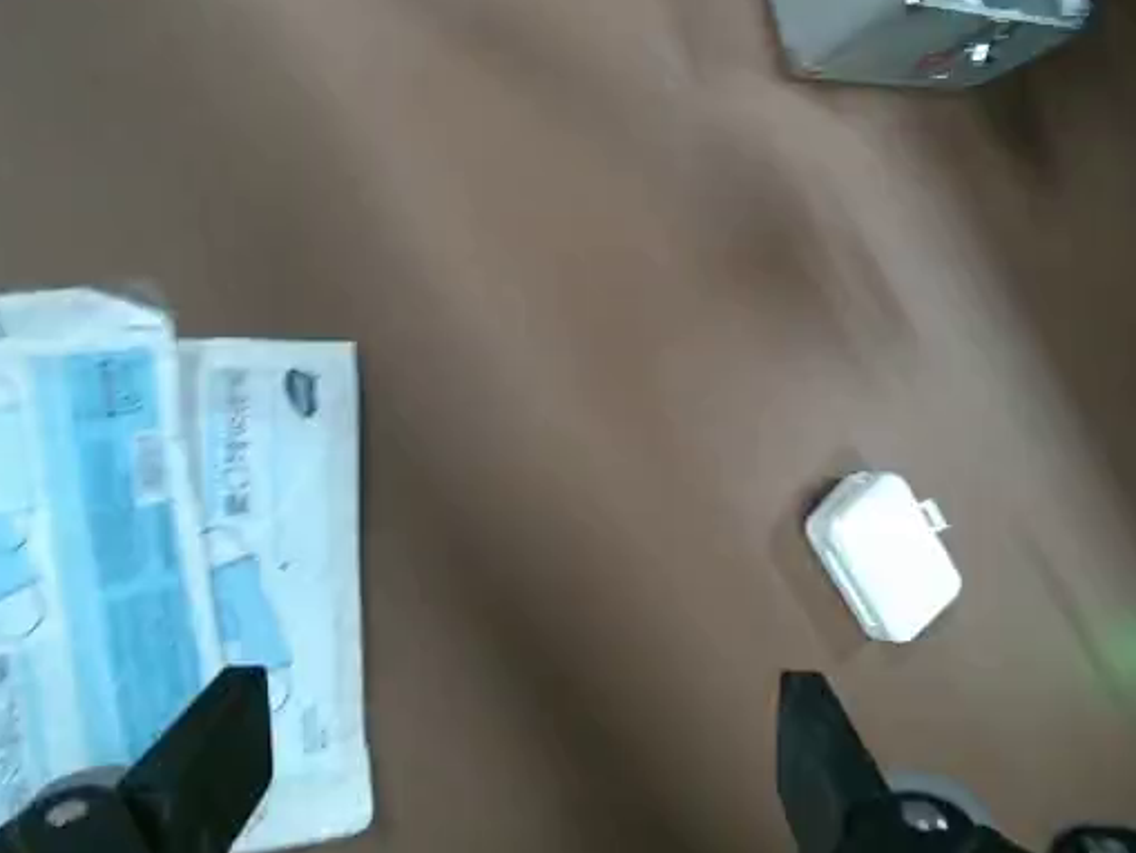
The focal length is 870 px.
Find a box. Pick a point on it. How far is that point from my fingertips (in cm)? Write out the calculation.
Where the fingertips would meet: pixel (529, 684), depth ≈ 15.6 cm
Box: pixel (887, 559), depth ≈ 59.8 cm
Ahead = object depth - fingertip depth = 59.8 - 15.6 = 44.2 cm
Right of the fingertips ≈ 22.4 cm
Down from the fingertips ≈ 5.7 cm
Total distance = sqrt(ahead^2 + right^2 + down^2) = sqrt(44.2^2 + 22.4^2 + 5.7^2) = 49.9 cm
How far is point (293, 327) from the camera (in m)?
0.461
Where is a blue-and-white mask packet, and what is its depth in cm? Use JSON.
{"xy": [106, 525], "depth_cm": 37.9}
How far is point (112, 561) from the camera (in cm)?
37.7
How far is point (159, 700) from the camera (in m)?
0.376
